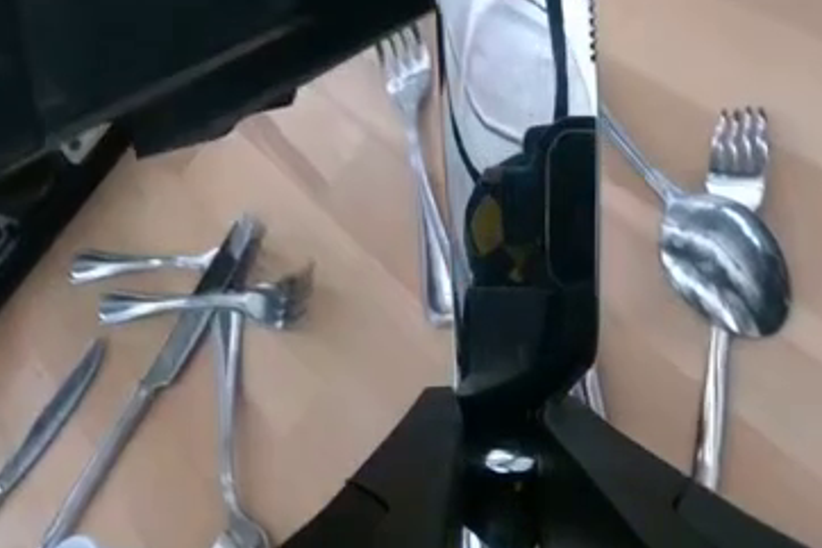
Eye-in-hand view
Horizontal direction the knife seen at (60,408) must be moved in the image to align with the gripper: right.
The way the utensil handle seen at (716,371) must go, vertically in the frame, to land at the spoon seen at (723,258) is up.
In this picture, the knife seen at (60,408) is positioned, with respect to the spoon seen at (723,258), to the left.
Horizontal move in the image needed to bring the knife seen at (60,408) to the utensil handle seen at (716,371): right.
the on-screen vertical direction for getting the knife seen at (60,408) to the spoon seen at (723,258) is up
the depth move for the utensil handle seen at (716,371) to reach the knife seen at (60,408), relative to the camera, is farther
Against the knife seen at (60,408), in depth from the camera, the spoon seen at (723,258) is closer.
